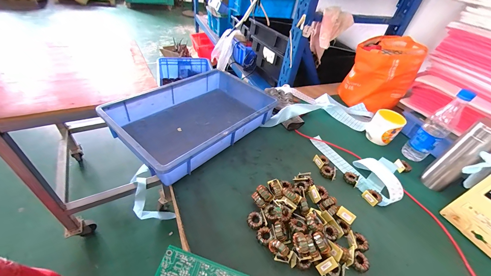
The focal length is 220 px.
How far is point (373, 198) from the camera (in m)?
0.525
